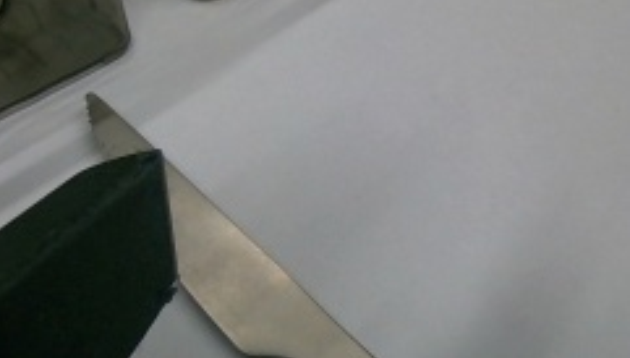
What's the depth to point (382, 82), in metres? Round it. 0.20 m.
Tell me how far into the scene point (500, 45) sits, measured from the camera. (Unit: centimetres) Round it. 22 cm.
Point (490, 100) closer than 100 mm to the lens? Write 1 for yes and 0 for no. 0
